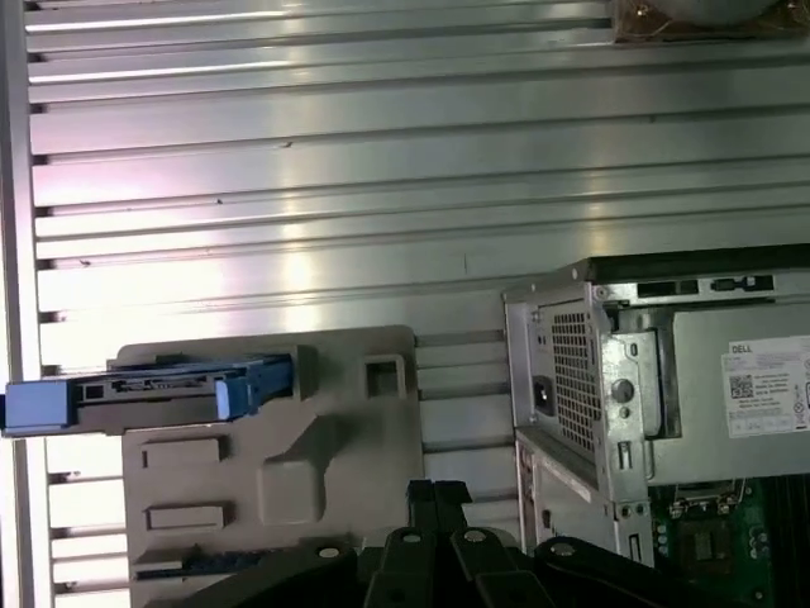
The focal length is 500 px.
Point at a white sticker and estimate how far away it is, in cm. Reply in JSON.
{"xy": [766, 385], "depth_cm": 22.2}
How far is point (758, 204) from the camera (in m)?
0.391
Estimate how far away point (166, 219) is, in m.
0.379
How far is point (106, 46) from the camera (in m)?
0.384
